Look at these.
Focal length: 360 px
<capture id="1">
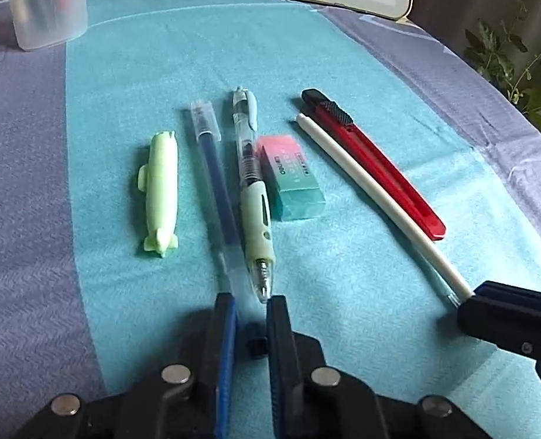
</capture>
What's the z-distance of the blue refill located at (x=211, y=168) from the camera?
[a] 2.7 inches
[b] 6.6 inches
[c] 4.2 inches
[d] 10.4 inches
b
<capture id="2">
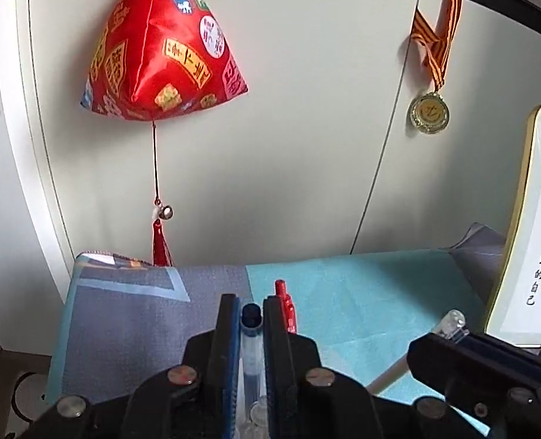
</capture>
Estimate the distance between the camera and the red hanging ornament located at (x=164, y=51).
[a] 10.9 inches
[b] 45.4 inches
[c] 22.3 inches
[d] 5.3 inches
a
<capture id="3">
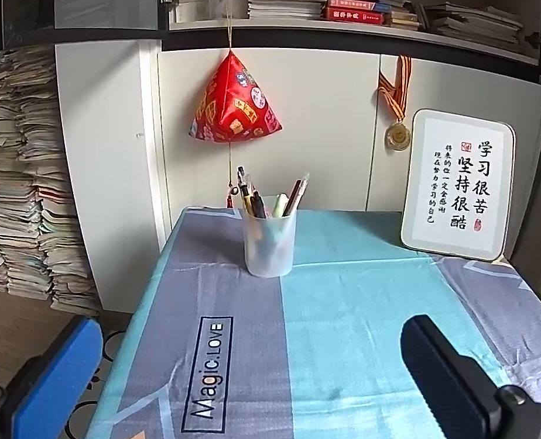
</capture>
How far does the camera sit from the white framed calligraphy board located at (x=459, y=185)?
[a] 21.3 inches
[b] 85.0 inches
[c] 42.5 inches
a
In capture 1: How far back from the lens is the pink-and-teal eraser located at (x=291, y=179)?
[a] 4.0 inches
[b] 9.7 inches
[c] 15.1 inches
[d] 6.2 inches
d
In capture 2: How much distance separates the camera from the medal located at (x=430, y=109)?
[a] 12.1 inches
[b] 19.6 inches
b
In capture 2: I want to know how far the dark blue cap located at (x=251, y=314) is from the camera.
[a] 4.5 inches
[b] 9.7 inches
a
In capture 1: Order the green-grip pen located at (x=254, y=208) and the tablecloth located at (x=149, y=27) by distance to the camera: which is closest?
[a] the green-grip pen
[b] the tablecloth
a
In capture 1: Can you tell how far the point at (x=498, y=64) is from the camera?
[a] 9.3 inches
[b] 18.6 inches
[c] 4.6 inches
b
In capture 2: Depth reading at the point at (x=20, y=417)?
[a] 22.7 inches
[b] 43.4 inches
a
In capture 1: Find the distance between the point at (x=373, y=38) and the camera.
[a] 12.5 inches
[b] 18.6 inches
a
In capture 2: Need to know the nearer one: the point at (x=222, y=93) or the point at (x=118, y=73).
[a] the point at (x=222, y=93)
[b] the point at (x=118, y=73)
b
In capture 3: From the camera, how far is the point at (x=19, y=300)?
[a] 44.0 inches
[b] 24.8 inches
a
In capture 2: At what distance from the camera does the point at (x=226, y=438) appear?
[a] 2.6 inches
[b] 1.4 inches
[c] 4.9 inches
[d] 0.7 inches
a
